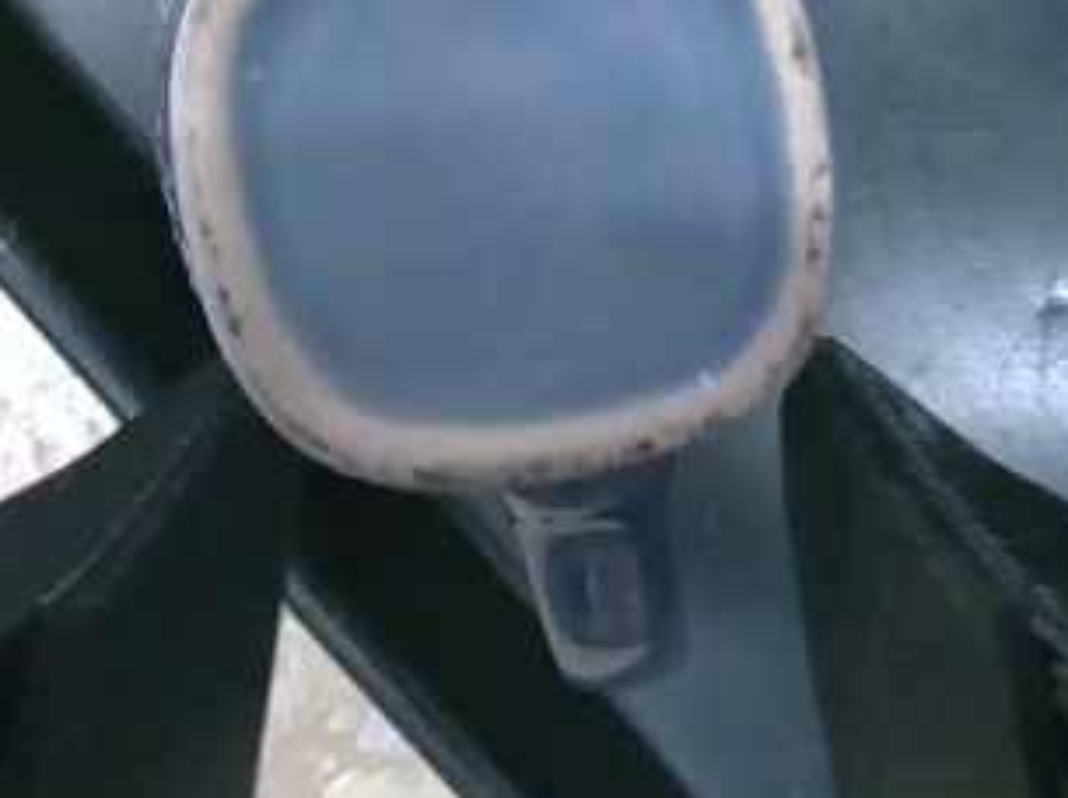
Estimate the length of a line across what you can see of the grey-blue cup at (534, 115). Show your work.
Physical size ~ 4.3 cm
Edges: (161, 127), (823, 107)
Size in the image = sqrt((823 - 161)**2 + (127 - 107)**2) = 662 px
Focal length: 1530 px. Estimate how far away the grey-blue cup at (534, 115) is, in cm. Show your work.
Depth = focal length * physical size / size in the image = 1530 * 4.3 / 662 = 9.9 cm
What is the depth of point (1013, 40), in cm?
18.7
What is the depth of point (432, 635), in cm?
18.2
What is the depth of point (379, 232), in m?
0.098
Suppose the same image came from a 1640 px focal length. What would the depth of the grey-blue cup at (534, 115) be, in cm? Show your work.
Depth = focal length * physical size / size in the image = 1640 * 4.3 / 662 = 10.7 cm
